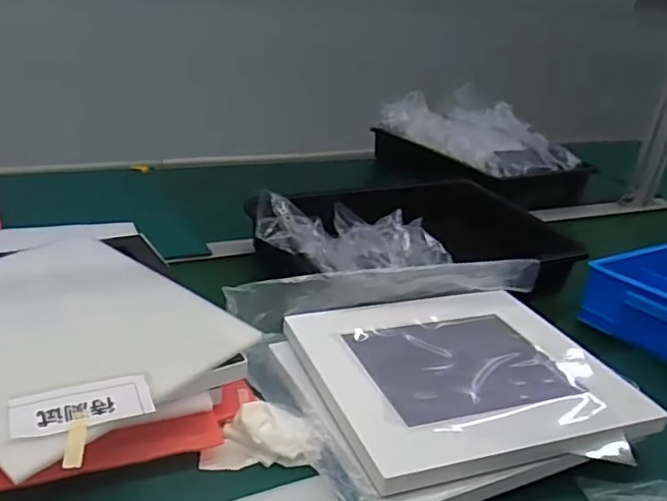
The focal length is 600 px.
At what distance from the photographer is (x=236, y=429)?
55.1cm

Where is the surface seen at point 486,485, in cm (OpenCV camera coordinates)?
(12.6, 19.6, 50.6)

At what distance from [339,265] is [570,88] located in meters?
0.771

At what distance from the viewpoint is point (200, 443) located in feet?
1.704

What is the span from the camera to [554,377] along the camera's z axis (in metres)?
0.624

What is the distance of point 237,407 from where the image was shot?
568 millimetres

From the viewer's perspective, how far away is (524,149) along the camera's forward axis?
120.4cm

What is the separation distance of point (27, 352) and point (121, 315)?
0.097 m

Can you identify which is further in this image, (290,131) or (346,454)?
(290,131)

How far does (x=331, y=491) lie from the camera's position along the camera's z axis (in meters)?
0.486

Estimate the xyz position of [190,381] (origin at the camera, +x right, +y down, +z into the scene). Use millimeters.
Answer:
(-123, 112, 499)

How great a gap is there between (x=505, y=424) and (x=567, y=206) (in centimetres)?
85.5

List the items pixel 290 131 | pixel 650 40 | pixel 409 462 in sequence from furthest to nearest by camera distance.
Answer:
1. pixel 290 131
2. pixel 650 40
3. pixel 409 462

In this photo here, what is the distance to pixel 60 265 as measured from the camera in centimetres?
63.4

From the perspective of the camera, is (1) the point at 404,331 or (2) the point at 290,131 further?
(2) the point at 290,131

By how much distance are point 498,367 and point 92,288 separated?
429 millimetres

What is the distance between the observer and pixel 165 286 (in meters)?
0.626

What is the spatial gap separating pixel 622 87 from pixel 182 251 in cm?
103.5

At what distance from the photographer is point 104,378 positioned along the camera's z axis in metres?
0.477

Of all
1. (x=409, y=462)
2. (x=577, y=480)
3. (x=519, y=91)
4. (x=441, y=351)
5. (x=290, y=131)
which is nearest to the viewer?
(x=409, y=462)

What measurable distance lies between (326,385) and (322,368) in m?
0.024

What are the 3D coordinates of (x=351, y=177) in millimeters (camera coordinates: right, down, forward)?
(40, -180, 1504)

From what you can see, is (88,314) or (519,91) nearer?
(88,314)
